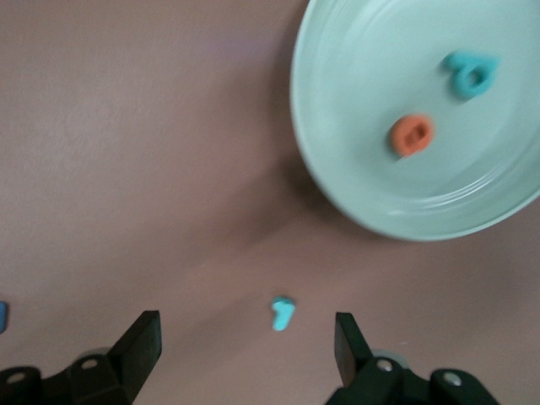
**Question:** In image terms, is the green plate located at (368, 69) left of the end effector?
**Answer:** Nope

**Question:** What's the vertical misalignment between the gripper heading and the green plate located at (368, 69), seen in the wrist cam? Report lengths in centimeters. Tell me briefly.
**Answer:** About 13.8 centimeters up.

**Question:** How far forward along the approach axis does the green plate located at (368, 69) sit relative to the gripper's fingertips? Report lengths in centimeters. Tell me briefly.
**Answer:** Approx. 5.3 centimeters.

